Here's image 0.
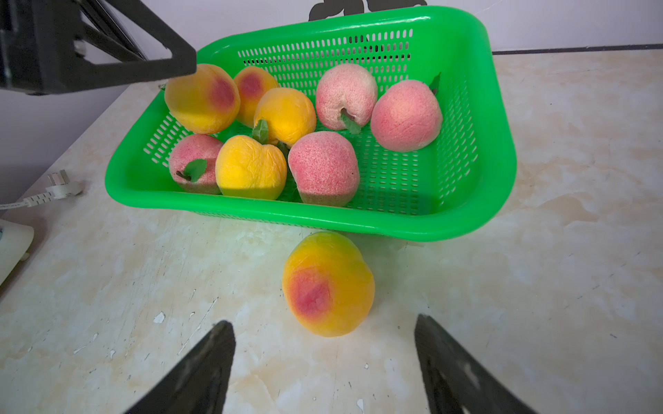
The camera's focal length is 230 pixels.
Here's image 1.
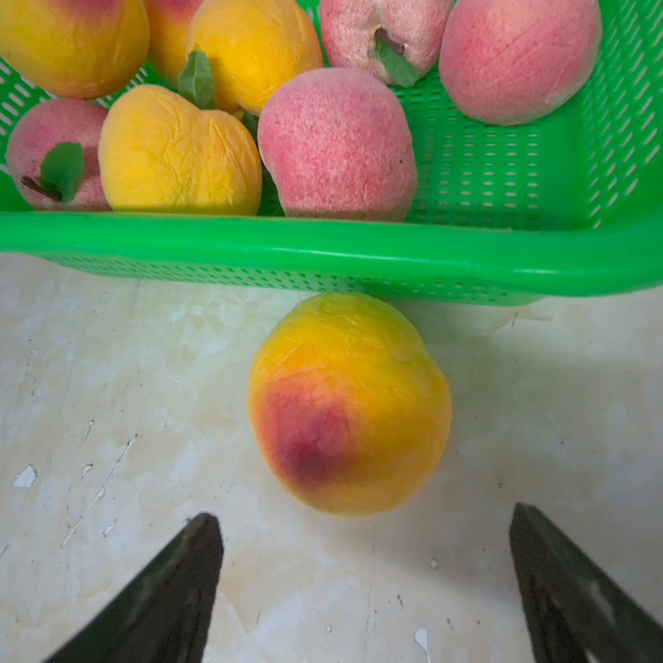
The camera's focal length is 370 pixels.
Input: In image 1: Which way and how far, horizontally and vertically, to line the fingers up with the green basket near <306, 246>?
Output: 0.018 m to the left, then 0.058 m up
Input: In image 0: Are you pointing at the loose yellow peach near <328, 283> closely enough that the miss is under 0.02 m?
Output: no
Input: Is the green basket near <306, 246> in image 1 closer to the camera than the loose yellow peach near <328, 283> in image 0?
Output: yes
